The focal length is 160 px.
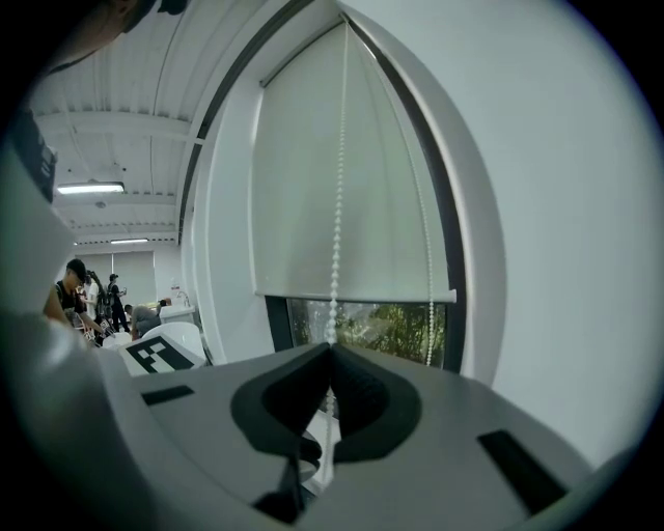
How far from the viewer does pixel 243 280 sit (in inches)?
25.55

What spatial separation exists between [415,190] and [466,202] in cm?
10.4

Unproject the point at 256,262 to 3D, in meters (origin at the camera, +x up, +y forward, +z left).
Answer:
(0.019, 0.676, 0.358)

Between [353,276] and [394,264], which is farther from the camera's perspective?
[353,276]

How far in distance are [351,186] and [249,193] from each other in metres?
0.584

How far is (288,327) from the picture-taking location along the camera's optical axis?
0.801m

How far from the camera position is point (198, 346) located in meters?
1.090

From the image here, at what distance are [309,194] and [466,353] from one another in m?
0.577

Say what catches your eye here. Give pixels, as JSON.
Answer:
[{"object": "bead chain", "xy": [337, 216]}]

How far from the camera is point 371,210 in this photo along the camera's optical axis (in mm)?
342

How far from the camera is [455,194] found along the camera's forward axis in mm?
243

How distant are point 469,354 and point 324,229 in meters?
0.464

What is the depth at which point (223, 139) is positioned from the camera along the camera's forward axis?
0.556 m

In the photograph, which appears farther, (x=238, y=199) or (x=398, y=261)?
(x=238, y=199)

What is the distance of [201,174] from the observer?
3.719 feet

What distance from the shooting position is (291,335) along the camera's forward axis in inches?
31.63

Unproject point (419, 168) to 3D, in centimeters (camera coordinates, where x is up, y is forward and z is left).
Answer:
(20.6, 27.0, -17.7)

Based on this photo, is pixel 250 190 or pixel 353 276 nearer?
pixel 353 276
